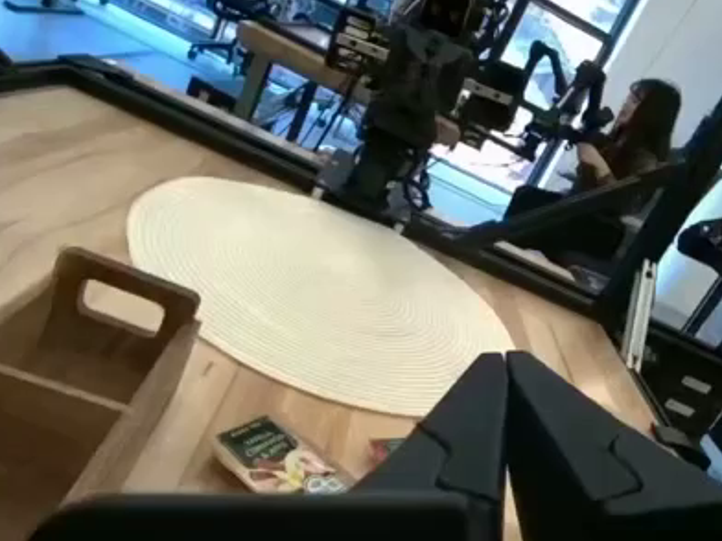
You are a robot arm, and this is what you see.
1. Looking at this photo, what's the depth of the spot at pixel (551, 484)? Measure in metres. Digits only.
0.070
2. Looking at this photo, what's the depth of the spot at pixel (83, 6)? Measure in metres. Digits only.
3.624
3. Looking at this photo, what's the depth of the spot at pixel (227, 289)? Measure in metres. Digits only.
0.433
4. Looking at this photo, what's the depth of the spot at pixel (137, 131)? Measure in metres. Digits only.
0.614
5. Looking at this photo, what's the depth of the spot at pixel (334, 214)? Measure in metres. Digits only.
0.637
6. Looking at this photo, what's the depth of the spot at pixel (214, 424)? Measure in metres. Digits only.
0.326
